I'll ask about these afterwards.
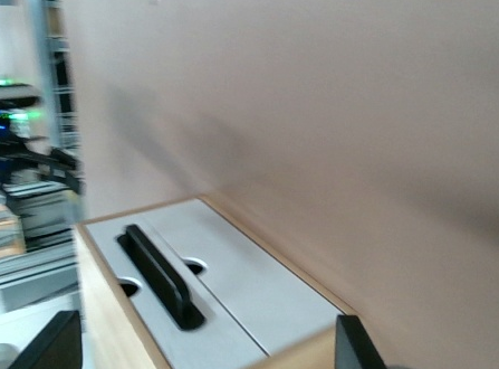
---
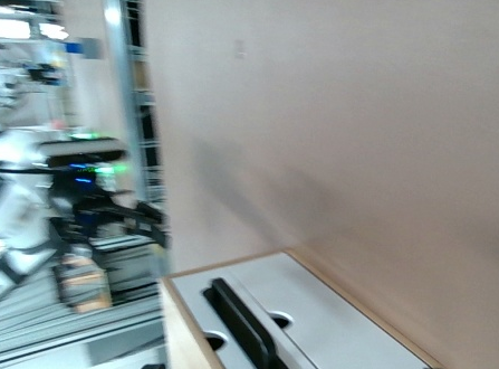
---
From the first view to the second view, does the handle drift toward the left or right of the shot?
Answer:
right
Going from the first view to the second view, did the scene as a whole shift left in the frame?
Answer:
no
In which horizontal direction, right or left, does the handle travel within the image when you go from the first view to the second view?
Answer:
right
